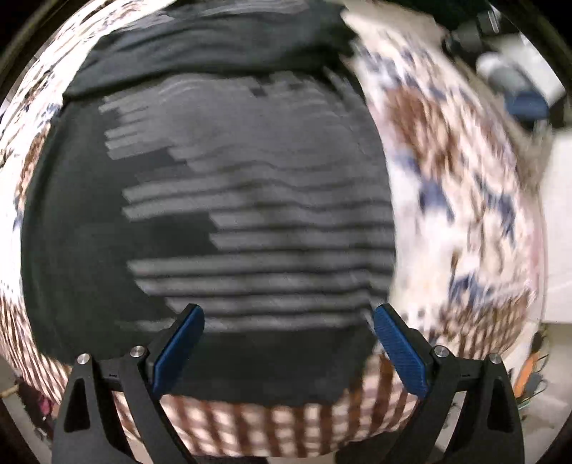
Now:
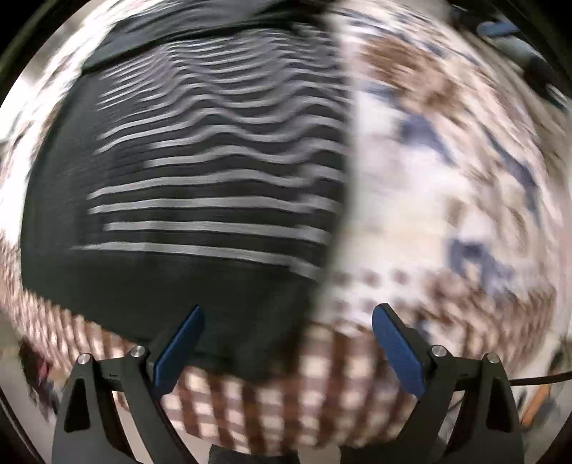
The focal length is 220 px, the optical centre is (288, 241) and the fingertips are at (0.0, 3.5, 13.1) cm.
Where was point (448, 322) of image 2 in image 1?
[449, 335]
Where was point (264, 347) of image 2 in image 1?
[340, 380]
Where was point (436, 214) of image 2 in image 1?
[441, 264]
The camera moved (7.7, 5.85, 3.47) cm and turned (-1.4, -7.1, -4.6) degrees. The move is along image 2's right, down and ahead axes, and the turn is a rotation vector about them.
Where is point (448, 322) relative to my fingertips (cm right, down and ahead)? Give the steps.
Same point in image 1: (449, 335)
Lens distortion: too large to triangulate
Depth ~ 14.4 cm
Right of the camera ~ 13.9 cm
Down from the camera ~ 7.0 cm
From the fingertips = (right, down, depth) - fingertips = (13.9, 7.0, 14.4) - (0.0, 3.5, 13.1) = (13.9, 3.5, 1.3) cm
Would the fingertips close on that exact spot? no
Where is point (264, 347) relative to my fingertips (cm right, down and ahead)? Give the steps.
Same point in image 1: (340, 380)
Lens distortion: too large to triangulate
Depth ~ 14.3 cm
Right of the camera ~ -1.7 cm
Down from the camera ~ 7.6 cm
From the fingertips = (right, down, depth) - fingertips = (-1.7, 7.6, 14.3) - (0.0, 3.5, 13.1) = (-1.7, 4.1, 1.2) cm
Would the fingertips close on that exact spot? no
